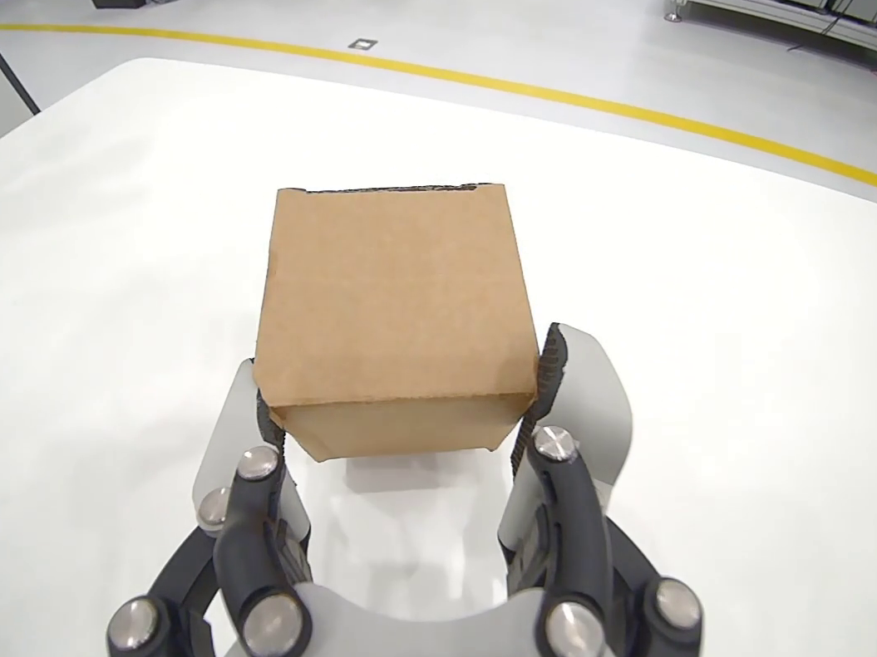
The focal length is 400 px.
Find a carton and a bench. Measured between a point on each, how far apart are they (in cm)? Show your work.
Carton: at (395, 300), depth ≈ 12.4 cm
Bench: at (84, 267), depth ≈ 29.5 cm
Difference across the image ≈ 25.8 cm
Depth difference = 29.5 - 12.4 = 17.1 cm
Total distance = sqrt(difference across the image^2 + depth difference^2) = sqrt(25.8^2 + 17.1^2) = 31.0 cm
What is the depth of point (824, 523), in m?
0.179
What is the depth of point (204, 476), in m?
0.095
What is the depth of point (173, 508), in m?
0.200
